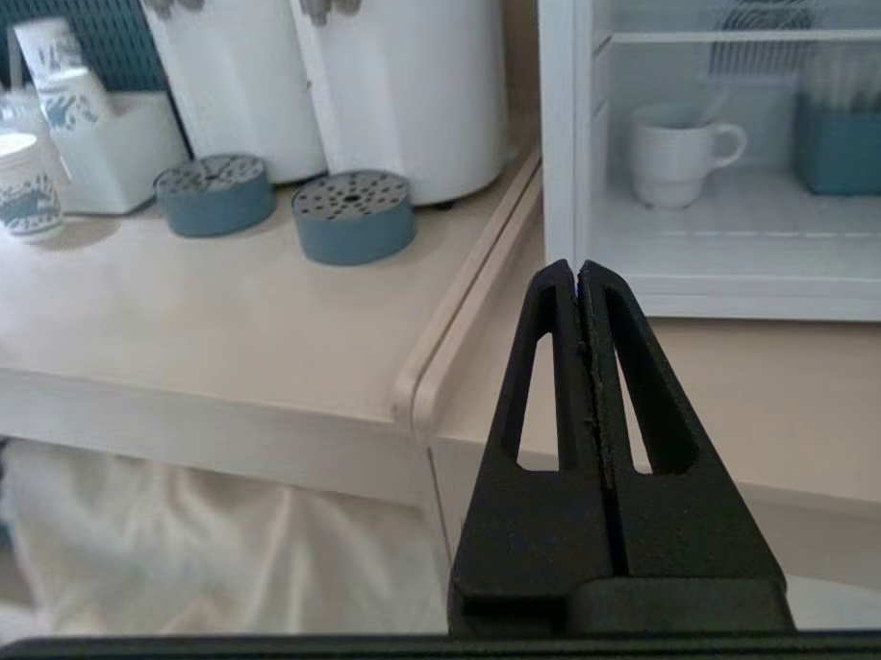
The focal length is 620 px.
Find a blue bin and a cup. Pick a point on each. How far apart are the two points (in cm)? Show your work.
Blue bin: at (853, 144), depth ≈ 51.7 cm
Cup: at (673, 161), depth ≈ 51.6 cm
Offset in the image plane ≈ 15.3 cm
Depth offset = 51.7 − 51.6 = 0.1 cm
Distance = √(offset in the image plane² + depth offset²) = √(15.3² + 0.1²) = 15.3 cm
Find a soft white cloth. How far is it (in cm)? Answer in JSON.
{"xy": [164, 548], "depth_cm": 81.8}
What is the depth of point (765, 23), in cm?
53.8
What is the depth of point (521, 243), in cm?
59.5
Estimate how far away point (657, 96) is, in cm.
58.5
